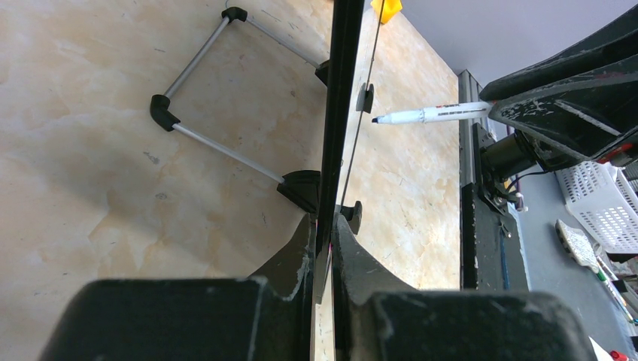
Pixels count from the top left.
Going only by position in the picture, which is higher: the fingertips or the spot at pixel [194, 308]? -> The fingertips are higher in the picture.
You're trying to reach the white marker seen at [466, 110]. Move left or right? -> Measured against the claw, the white marker seen at [466, 110] lies right.
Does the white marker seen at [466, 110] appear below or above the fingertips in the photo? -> In the photo, the white marker seen at [466, 110] is above the fingertips.
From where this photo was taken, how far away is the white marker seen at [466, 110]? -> The picture puts the white marker seen at [466, 110] at a depth of 0.205 meters.
